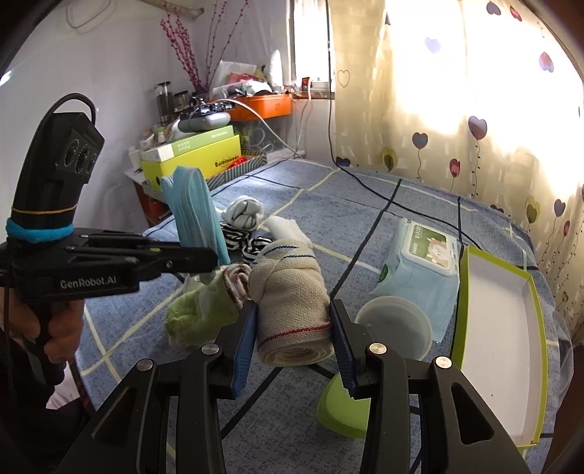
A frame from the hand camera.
Is the cream towel at pixel [287, 285] narrow enough for fingers limited to a 7.3 centimetres opening? Reply YES or NO. YES
Please state whether the cream towel at pixel [287, 285] is down or up from the yellow box at pixel [214, 158] in the image frame. down
Thinking about the yellow box at pixel [214, 158], would the cream towel at pixel [287, 285] need to go farther away from the camera or closer to the camera to end up in the same spot? farther
